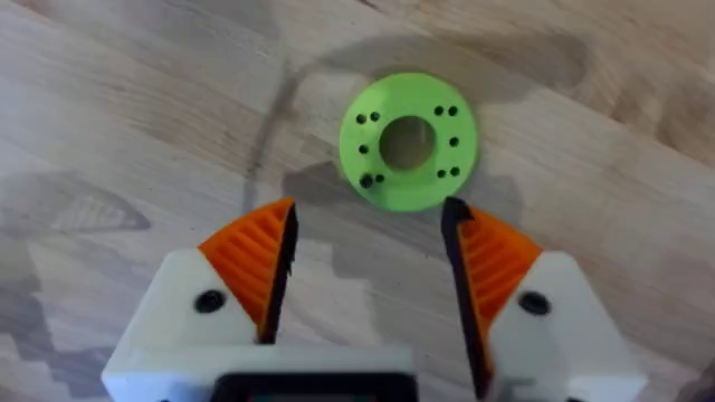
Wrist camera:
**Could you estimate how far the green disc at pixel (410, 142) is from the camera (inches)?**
10.7 in.

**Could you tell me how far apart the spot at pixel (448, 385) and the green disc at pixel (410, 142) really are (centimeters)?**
19.7 cm.

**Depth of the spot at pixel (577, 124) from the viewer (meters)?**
0.272 m.

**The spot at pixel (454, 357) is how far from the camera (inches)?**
12.5 in.

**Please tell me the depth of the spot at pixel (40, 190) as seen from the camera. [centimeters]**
28.7 cm.

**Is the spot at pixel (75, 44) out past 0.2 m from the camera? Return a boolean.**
True

